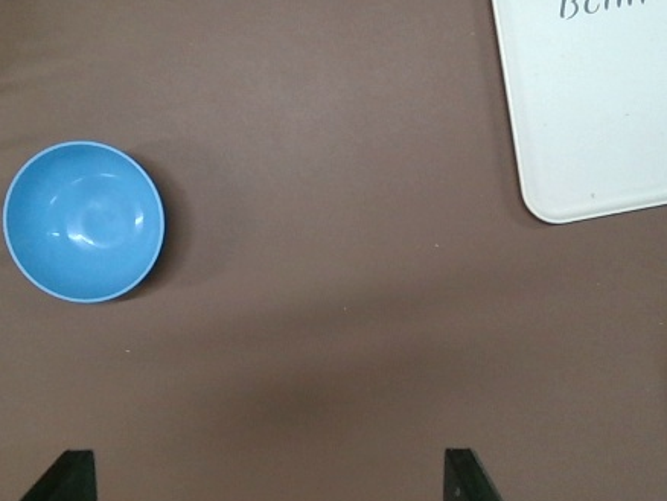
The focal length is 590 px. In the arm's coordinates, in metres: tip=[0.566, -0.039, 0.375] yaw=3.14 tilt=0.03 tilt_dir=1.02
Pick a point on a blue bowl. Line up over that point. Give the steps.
Blue bowl: at (86, 221)
Going straight down, the gripper lands at: (305, 259)
Error right in the picture: about -0.194 m
Error up in the picture: about 0.040 m
Picture right, in the arm's axes = (cos(yaw), sin(yaw)) = (cos(3.14), sin(3.14)) = (-1.000, 0.002)
Picture up, in the arm's axes = (-sin(yaw), cos(yaw)) = (-0.002, -1.000)
Move = error right * picture right + error up * picture up = -0.194 * (-1.000, 0.002) + 0.040 * (-0.002, -1.000) = (0.194, -0.040) m
Target = tip + move = (0.566, -0.039) + (0.194, -0.040) = (0.760, -0.079) m
Length of the move = sqrt(0.194^2 + (-0.040)^2) = 0.198 m
Lined up before the move (within 0.02 m)? 0.198 >= 0.02, so no
